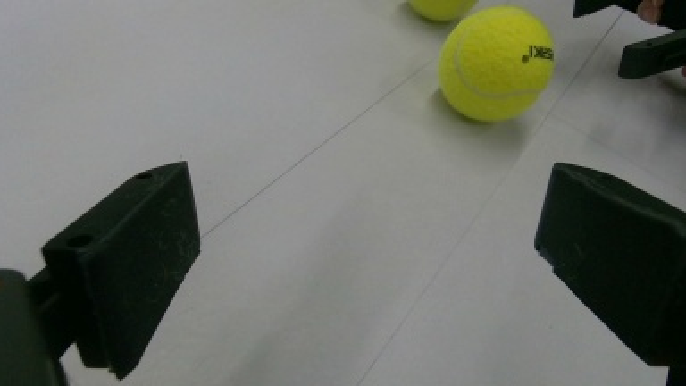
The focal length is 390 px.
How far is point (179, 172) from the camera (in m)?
0.090
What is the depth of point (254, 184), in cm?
19.2
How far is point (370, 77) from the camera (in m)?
0.263
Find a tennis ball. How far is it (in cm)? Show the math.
Pixel: (497, 54)
Endpoints: (440, 63), (552, 63)
Span in the image = 552 − 440 = 112 px
True span ≈ 6.2 cm
Depth = focal length × true span ÷ span in the image = 390 × 6.2 ÷ 112 = 21.6 cm
